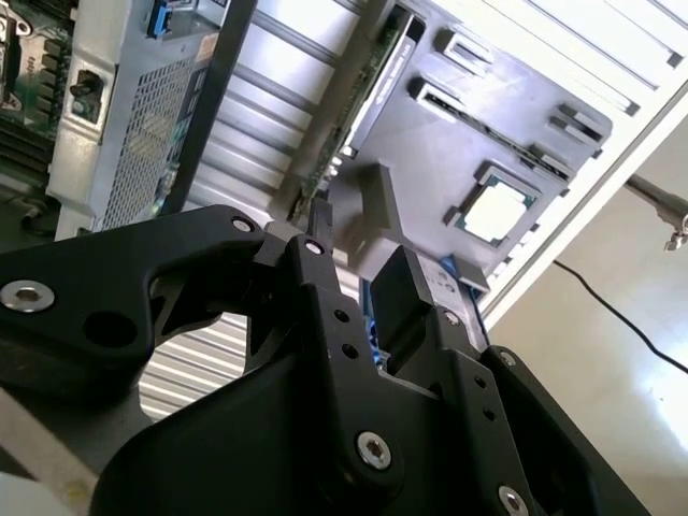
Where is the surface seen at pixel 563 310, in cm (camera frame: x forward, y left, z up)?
(151.6, -79.3, -19.0)

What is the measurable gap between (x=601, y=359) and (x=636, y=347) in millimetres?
135

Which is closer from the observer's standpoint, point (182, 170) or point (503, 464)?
point (503, 464)

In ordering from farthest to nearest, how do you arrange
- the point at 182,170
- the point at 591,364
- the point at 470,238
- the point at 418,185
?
the point at 591,364
the point at 470,238
the point at 418,185
the point at 182,170

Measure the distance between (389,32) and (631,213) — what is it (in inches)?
54.36

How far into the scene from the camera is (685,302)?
1508mm

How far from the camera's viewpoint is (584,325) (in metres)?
1.558

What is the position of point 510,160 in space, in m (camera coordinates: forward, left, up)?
(0.351, -0.139, 0.080)

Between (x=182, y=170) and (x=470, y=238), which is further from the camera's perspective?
(x=470, y=238)

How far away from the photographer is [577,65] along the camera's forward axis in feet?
1.048

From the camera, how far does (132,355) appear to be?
6.3 cm

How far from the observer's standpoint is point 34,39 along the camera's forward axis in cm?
28.9

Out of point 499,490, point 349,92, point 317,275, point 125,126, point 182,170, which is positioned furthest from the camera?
point 182,170

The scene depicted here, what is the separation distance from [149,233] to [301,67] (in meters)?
0.272

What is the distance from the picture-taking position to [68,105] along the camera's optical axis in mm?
171

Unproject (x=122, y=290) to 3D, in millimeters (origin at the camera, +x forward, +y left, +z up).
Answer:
(71, 37, -6)

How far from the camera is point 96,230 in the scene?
8.70 inches

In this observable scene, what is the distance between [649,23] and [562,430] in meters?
0.346

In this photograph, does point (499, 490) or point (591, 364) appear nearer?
point (499, 490)

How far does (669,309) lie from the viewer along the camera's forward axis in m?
1.522

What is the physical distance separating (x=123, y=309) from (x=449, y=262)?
352mm

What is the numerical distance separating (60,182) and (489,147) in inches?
11.71

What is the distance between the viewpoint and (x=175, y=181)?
34.4cm
